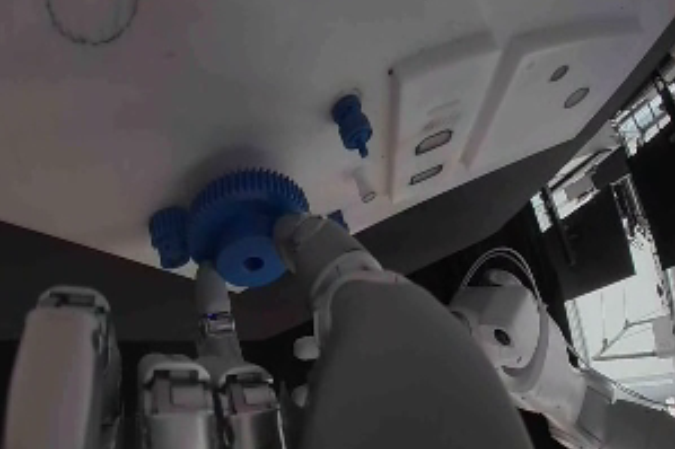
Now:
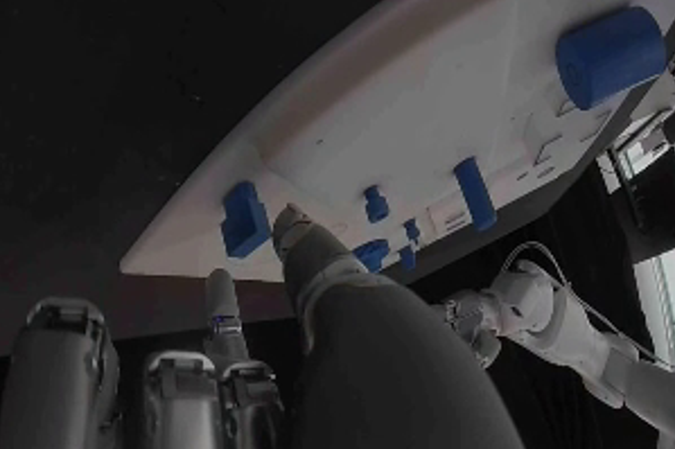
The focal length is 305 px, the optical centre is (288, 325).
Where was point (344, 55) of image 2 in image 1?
out of view
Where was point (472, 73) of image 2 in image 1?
out of view
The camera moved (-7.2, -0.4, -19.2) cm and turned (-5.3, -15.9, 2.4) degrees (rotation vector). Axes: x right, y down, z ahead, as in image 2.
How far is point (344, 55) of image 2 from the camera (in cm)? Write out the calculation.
Match in image 1: out of view, so can't triangulate
Depth ≈ 8.8 cm
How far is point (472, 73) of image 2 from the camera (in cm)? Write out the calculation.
Match in image 1: out of view, so can't triangulate
Depth ≈ 9.1 cm
